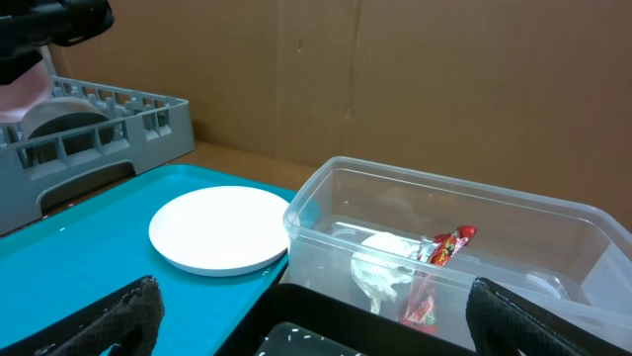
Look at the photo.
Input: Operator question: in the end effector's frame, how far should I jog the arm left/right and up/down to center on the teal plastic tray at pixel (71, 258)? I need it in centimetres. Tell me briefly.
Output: It's 28 centimetres to the left and 16 centimetres down.
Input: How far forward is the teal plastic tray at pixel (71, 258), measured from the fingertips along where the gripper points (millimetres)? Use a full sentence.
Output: The along-axis distance from the fingertips to the teal plastic tray at pixel (71, 258) works out to 216 millimetres.
